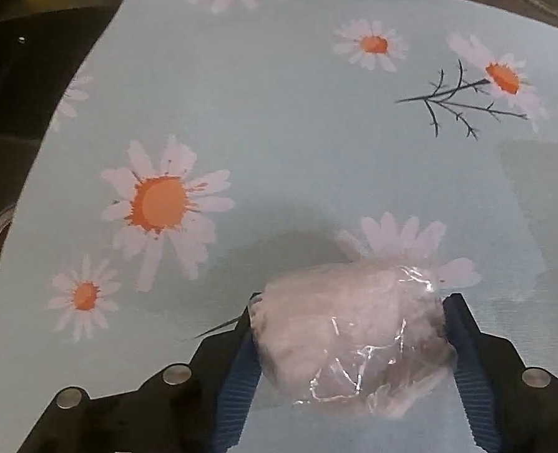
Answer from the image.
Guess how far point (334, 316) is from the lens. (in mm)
92 mm.
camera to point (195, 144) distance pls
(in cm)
17.0 cm.
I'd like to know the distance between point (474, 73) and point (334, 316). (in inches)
6.3 in.
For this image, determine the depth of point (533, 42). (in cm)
18.3 cm.
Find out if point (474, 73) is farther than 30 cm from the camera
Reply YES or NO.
NO.
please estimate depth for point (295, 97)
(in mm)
175 mm.
